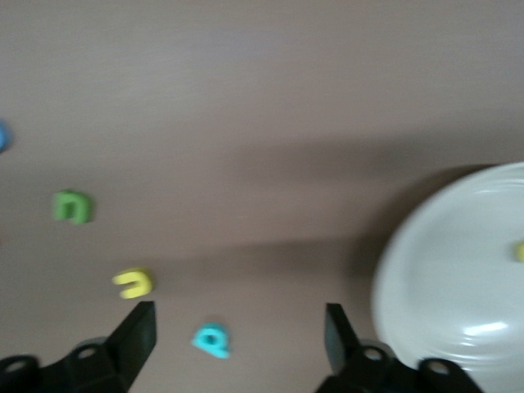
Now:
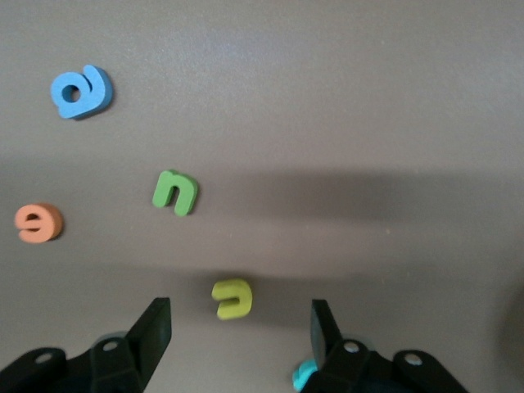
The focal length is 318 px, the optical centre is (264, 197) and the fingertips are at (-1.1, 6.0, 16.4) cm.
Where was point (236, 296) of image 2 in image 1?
[135, 281]
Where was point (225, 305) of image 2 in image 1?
[126, 288]
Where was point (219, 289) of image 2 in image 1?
[118, 277]
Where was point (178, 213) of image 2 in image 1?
[77, 222]
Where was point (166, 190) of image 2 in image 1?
[63, 206]
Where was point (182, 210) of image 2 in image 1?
[80, 220]
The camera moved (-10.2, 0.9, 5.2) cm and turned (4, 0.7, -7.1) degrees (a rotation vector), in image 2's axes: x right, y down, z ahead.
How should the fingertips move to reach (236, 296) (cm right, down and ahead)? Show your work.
Match in image 1: (135, 281)
Lens distortion: small
With the camera's turn undone = (135, 281) rotated by (-4, -0.7, 7.1) degrees = (117, 288)
Parallax in x = 117 - 236 = -119 px
Pixels from centre = 117 - 264 = -147 px
Depth = (focal length * move right - pixels from centre * move ahead) / parallax = (318 * (-10.2) - (-147) * 5.2) / (-119) = (-3243.6 - (-764.4)) / (-119) = -2479.2 / (-119) = 20.8 cm
Right of the camera = (x - centre x) * depth / focal length = (236 - 264) * 20.8 / 318 = -1.8 cm
Down from the camera = (y - centre y) * depth / focal length = (296 - 197) * 20.8 / 318 = 6.5 cm
Offset = (right, down, depth) - fingertips = (-1.8, 6.5, 20.8) - (-1.1, 6.0, 16.4) = (-0.7, 0.5, 4.4) cm
Between the fingers? no
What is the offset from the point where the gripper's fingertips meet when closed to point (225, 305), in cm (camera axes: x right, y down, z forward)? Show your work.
Match in image 1: (126, 288)
Lens distortion: small
With the camera's turn undone = (126, 288) rotated by (-4, -0.7, 7.1) degrees = (107, 294)
Parallax in x = 107 - 225 = -118 px
Pixels from centre = 107 - 264 = -157 px
Depth = (focal length * move right - pixels from centre * move ahead) / parallax = (318 * (-10.2) - (-157) * 5.2) / (-118) = (-3243.6 - (-816.4)) / (-118) = -2427.2 / (-118) = 20.6 cm
Right of the camera = (x - centre x) * depth / focal length = (225 - 264) * 20.6 / 318 = -2.5 cm
Down from the camera = (y - centre y) * depth / focal length = (305 - 197) * 20.6 / 318 = 7.0 cm
Offset = (right, down, depth) - fingertips = (-2.5, 7.0, 20.6) - (-1.1, 6.0, 16.4) = (-1.4, 1.0, 4.2) cm
Between the fingers? no
